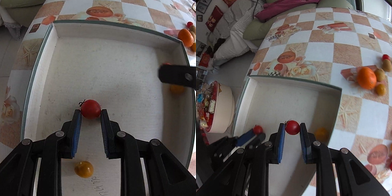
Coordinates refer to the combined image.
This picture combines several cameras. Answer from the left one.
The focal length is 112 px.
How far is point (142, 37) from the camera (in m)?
0.15
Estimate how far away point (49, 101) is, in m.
0.14
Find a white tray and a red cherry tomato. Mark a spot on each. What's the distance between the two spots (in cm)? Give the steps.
White tray: pixel (108, 32), depth ≈ 15.2 cm
Red cherry tomato: pixel (90, 109), depth ≈ 11.3 cm
Offset across the image ≈ 10.5 cm
Depth offset = 15.2 - 11.3 = 3.9 cm
Distance = √(offset across the image² + depth offset²) = √(10.5² + 3.9²) = 11.2 cm
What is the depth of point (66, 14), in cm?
19.1
